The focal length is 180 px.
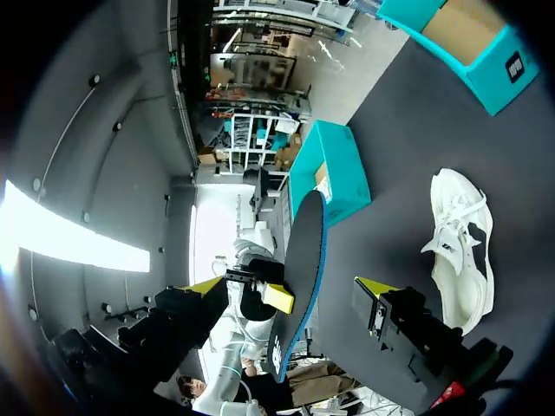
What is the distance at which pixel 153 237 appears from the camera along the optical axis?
341.0cm

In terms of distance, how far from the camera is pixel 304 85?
3.231m

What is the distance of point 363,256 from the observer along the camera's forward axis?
1.772ft

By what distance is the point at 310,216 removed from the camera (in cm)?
19.0

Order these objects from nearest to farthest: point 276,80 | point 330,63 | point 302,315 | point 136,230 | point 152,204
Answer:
point 302,315
point 330,63
point 136,230
point 152,204
point 276,80

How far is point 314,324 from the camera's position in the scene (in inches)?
34.51

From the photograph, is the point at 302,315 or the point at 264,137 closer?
the point at 302,315

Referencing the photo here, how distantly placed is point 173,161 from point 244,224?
8.642ft

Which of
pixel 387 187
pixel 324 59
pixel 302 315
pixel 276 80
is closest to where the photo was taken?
pixel 302 315

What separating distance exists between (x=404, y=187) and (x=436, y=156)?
4.75 inches

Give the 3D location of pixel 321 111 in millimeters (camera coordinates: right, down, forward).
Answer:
(485, -1649, 2594)

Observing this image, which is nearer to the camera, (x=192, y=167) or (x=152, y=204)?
(x=152, y=204)

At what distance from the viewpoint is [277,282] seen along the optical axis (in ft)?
0.903

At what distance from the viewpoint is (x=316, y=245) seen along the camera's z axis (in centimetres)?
16.2

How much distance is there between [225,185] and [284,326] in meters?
5.164

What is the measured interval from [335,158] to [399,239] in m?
0.296

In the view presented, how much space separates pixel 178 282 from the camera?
3.938 meters

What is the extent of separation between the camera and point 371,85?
1396 millimetres

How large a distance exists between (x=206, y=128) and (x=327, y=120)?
2.162 m

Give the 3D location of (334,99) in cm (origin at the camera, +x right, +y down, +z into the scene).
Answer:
(60.9, -161.7, 216.9)

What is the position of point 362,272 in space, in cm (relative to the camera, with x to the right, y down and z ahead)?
(22.9, 19.2, 53.9)

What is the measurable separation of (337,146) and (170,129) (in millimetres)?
3965

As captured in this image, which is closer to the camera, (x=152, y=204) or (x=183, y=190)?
(x=152, y=204)
